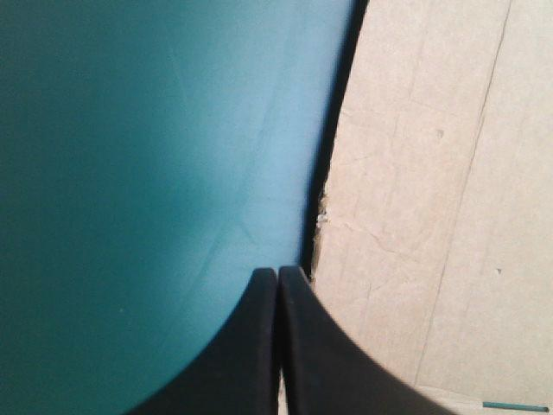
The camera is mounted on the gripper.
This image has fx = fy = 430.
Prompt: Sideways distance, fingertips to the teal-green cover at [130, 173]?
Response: left: 0.075 meters

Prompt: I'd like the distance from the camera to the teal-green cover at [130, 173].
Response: 0.226 meters

